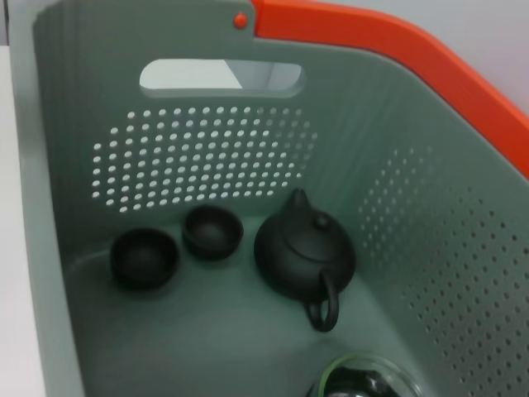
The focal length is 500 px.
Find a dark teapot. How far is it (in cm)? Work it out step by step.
Position in the image: (303, 252)
Edge pixels: (268, 219), (342, 290)
Size in the image = √((342 - 268)² + (290 - 219)²) = 103 px
True size ≈ 8.2 cm
Depth = focal length × true size / size in the image = 500 × 8.2 / 103 = 39.8 cm
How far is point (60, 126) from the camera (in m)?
0.284
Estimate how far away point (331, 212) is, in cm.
44.4
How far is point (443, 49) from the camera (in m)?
0.333
